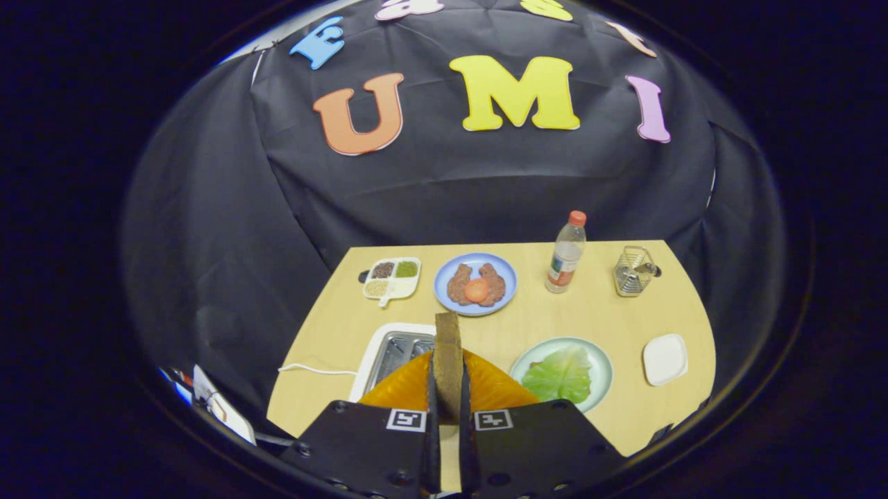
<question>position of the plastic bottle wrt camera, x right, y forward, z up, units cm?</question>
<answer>(23.6, 41.6, -0.3)</answer>
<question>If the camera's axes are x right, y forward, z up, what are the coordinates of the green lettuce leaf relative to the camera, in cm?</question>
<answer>(19.6, 30.5, -24.9)</answer>
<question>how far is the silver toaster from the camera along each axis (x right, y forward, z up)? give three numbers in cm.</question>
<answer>(-8.2, 29.9, -17.4)</answer>
